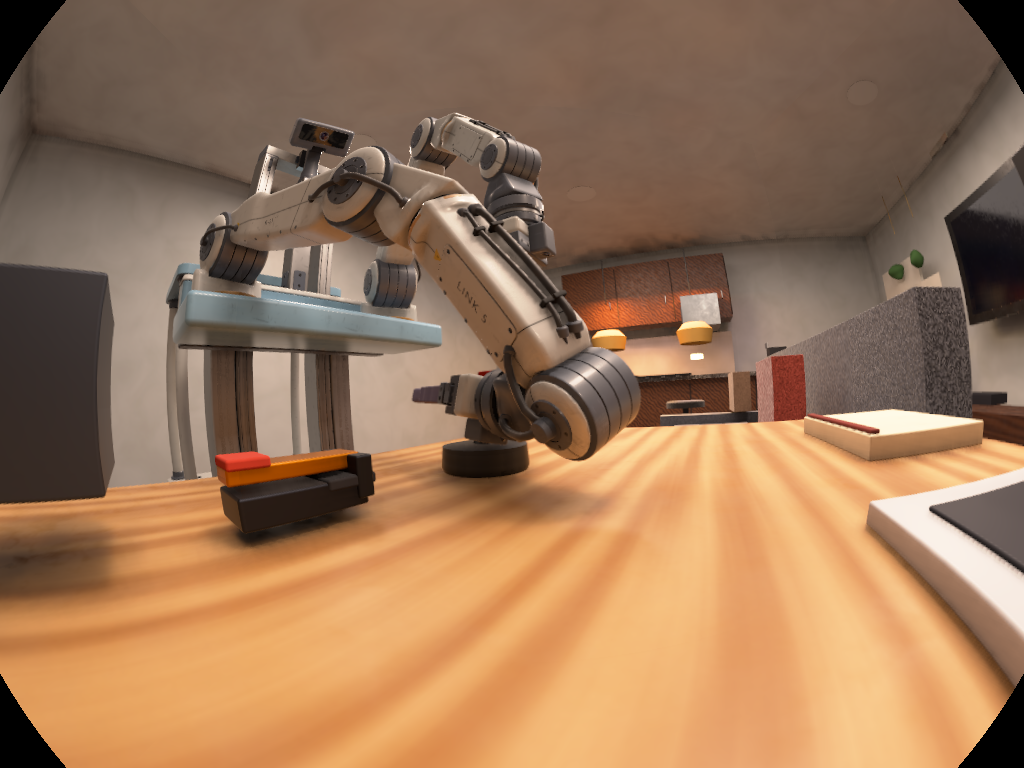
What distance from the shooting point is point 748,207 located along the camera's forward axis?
2.877 metres

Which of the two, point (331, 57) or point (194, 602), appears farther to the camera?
point (331, 57)

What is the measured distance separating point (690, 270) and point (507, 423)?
170.83 inches

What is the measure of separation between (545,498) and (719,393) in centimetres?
394.0

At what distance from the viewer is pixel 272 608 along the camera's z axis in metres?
0.097

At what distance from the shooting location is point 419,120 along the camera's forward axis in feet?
6.183

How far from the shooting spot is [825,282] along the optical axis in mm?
3164

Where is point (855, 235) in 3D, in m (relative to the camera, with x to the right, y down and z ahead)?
(4.586, -1.983, 2.831)

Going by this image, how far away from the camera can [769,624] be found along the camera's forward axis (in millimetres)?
76

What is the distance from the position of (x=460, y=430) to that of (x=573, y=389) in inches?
177.63

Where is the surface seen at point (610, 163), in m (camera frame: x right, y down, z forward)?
(0.817, -1.829, 2.471)

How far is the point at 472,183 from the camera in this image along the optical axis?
276.9 cm

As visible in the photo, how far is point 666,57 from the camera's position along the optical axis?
4.194ft

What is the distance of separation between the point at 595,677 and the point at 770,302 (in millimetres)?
4911

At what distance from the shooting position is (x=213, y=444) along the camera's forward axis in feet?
1.661

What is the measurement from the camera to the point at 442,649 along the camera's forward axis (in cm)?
8.9

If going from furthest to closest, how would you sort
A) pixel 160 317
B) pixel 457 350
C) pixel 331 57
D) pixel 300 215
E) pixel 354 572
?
1. pixel 457 350
2. pixel 160 317
3. pixel 331 57
4. pixel 300 215
5. pixel 354 572

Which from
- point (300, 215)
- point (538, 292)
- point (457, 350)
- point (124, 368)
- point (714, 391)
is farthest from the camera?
point (457, 350)

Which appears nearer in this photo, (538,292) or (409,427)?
(538,292)

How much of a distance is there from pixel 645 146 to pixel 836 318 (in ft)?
11.053

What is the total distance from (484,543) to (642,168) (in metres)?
3.221

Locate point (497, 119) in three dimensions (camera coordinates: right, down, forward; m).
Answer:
(-0.099, -1.807, 1.954)

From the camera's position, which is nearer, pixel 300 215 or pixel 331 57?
pixel 300 215
